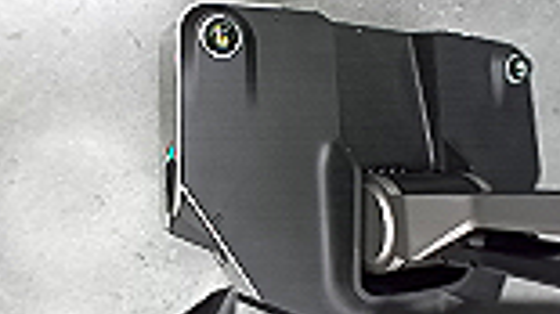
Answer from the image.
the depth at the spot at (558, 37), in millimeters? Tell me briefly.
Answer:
The camera sees the spot at (558, 37) at a depth of 1089 millimeters.
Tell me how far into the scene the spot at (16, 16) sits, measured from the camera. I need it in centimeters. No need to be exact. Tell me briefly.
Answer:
The spot at (16, 16) is at a depth of 61 centimeters.
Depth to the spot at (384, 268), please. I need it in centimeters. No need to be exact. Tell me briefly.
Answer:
The distance from the camera to the spot at (384, 268) is 41 centimeters.
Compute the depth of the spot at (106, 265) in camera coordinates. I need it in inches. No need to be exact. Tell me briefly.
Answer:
From where the picture was taken, the spot at (106, 265) is about 27 inches away.
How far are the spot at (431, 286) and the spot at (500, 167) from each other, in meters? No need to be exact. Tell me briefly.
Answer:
From the spot at (431, 286) to the spot at (500, 167) it is 0.27 meters.
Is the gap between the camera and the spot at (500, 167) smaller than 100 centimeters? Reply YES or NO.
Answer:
YES
